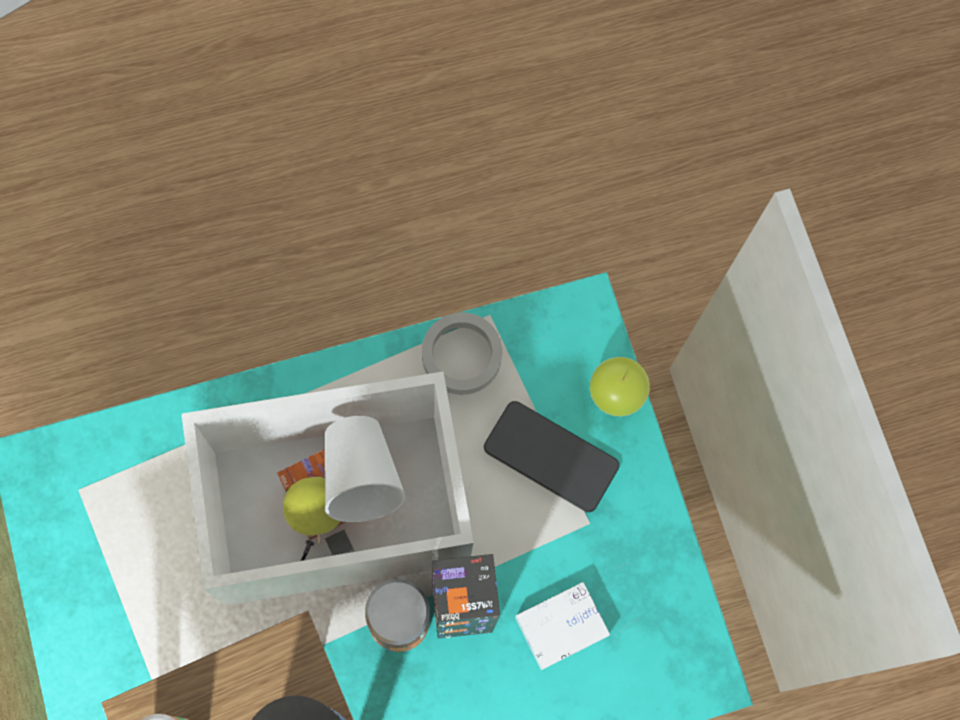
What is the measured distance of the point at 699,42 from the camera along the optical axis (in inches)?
108.79

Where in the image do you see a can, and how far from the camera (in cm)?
(397, 615), 162.4 cm

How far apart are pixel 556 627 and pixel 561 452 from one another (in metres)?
0.22

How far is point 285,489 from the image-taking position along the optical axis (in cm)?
169.8

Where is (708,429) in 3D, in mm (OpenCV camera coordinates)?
(387, 118, 2425)

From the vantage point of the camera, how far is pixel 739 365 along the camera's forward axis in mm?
2144

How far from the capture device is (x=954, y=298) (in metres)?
2.64

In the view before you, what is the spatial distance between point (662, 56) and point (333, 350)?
1217mm

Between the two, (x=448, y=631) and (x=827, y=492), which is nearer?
(x=448, y=631)

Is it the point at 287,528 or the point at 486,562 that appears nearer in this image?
the point at 486,562

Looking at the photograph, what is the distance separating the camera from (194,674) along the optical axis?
1.46 m

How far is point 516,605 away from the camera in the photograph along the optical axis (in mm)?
1742

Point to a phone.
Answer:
[551,456]

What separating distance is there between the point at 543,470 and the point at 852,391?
1.269 feet

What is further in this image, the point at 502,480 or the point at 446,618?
the point at 502,480

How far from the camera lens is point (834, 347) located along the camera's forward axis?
1737mm

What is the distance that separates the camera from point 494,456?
1.78 metres

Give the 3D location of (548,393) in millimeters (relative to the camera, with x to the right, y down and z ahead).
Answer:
(87, 43, 1816)

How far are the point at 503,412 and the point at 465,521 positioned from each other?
238 millimetres
